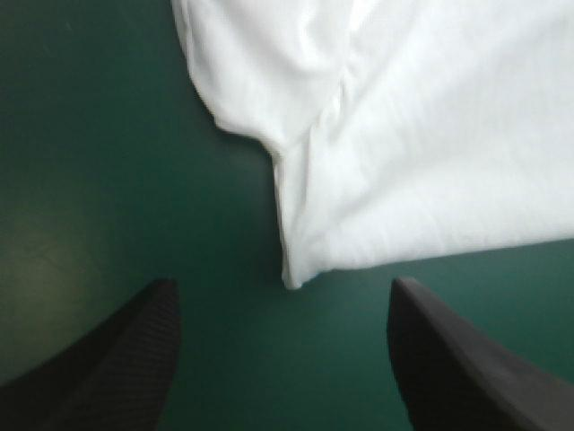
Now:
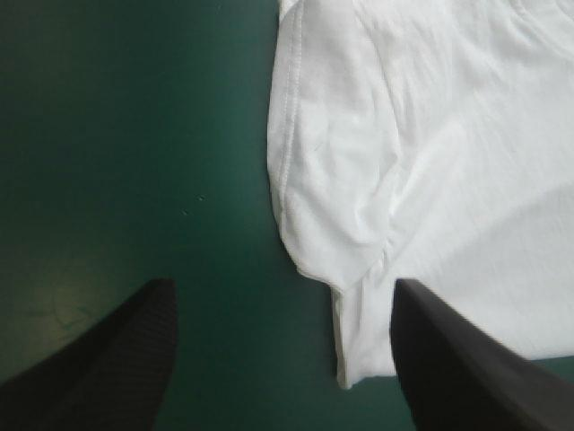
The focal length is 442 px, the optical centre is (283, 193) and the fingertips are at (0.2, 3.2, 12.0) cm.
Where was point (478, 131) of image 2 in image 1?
out of view
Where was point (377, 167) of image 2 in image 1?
out of view
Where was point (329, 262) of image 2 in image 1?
[260, 106]
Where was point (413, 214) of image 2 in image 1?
[385, 29]
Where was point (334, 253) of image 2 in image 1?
[267, 92]
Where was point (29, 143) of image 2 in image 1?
out of view
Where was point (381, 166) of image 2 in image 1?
out of view
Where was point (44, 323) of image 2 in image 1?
out of view
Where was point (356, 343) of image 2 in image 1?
[302, 222]
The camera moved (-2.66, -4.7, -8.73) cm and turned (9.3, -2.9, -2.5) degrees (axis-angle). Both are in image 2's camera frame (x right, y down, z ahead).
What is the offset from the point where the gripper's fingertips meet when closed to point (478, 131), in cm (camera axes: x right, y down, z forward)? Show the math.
Same point in image 1: out of view, so can't triangulate
Depth by eye ≈ 29.9 cm
Right of the camera = (x − centre x) × depth / focal length = (478 − 283) × 29.9 / 442 = 13.2 cm
Down from the camera = (y − centre y) × depth / focal length = (131 − 193) × 29.9 / 442 = -4.2 cm
From the fingertips = (right, down, depth) − fingertips = (13.2, -4.2, 29.9) − (0.2, 3.2, 12.0) = (13.0, -7.4, 17.9) cm
Is that point where the fingertips would close? no
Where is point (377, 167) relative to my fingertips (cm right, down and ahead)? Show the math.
Same point in image 1: out of view, so can't triangulate
Depth by eye ≈ 28.5 cm
Right of the camera = (x − centre x) × depth / focal length = (377 − 283) × 28.5 / 442 = 6.1 cm
Down from the camera = (y − centre y) × depth / focal length = (167 − 193) × 28.5 / 442 = -1.7 cm
From the fingertips = (right, down, depth) − fingertips = (6.1, -1.7, 28.5) − (0.2, 3.2, 12.0) = (5.9, -4.9, 16.5) cm
Is that point where the fingertips would close? no
